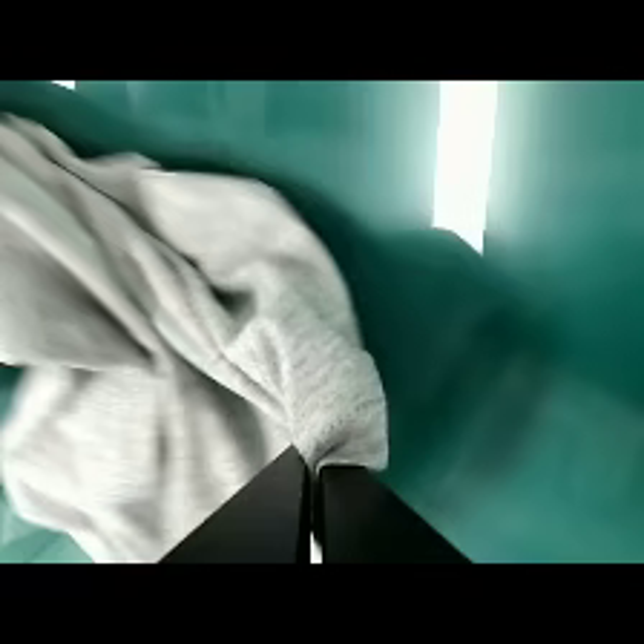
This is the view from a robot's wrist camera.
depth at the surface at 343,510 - 122 millimeters
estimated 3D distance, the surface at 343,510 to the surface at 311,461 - 28 millimeters
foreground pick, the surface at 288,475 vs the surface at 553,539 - The surface at 288,475
